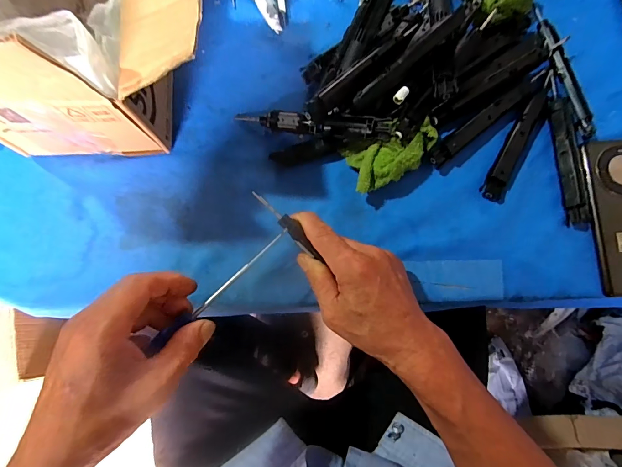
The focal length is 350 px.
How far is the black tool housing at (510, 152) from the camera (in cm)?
37.2
